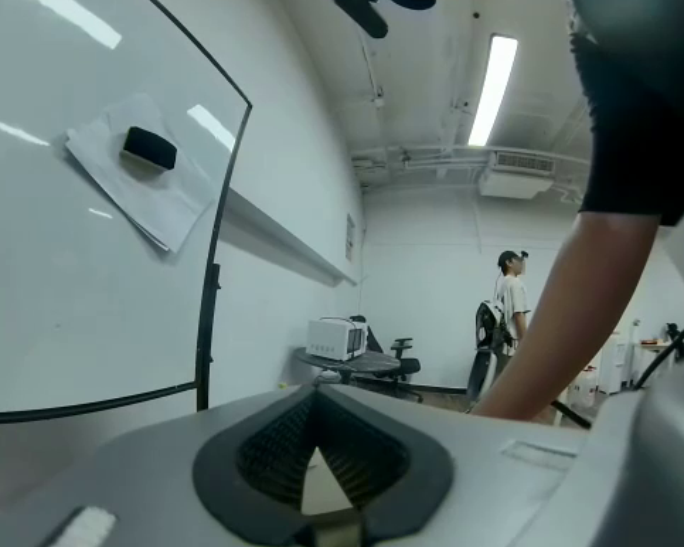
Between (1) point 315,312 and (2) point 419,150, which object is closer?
(1) point 315,312

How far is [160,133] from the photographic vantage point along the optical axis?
32.2 cm

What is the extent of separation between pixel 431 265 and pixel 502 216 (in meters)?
1.52

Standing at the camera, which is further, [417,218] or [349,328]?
[417,218]

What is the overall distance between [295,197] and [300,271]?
2.149 ft

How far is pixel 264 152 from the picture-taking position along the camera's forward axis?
3.224 feet

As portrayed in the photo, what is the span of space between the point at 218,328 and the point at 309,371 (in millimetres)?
1273

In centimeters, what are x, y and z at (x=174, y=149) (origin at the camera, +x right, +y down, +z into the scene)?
(-34.3, -26.8, 33.7)

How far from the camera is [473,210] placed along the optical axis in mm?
3259

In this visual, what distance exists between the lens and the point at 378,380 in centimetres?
292.6

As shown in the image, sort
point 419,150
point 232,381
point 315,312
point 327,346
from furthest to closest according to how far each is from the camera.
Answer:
point 419,150 > point 315,312 > point 327,346 > point 232,381

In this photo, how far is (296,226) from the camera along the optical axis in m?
1.36

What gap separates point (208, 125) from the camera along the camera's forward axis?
448mm

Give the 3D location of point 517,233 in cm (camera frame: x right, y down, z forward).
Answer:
(288.6, -68.3, 300.2)

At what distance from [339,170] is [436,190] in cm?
202.9

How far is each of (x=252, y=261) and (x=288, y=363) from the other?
87.4 cm

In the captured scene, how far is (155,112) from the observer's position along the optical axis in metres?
0.29

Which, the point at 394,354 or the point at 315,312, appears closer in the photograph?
the point at 315,312

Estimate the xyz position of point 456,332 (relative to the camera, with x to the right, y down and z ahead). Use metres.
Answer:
(1.757, 0.874, 3.007)

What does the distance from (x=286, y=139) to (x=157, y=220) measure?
1136 millimetres

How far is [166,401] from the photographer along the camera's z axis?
0.51 m

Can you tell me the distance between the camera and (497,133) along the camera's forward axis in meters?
2.29

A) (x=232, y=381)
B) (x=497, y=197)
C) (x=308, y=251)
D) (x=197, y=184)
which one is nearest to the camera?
(x=197, y=184)
